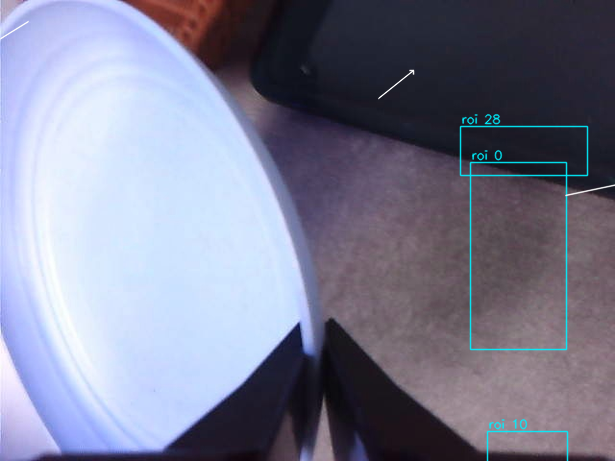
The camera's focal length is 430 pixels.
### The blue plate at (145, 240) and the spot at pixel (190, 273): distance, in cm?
2.6

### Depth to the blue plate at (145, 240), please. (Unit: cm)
16.1

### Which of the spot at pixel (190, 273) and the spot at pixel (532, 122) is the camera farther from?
spot at pixel (532, 122)

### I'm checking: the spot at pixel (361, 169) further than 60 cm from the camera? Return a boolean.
false

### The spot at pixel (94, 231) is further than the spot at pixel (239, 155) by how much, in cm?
5.6

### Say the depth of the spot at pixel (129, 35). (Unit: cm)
13.0

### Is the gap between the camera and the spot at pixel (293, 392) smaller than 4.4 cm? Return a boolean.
false

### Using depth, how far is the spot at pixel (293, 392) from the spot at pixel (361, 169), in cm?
20.2

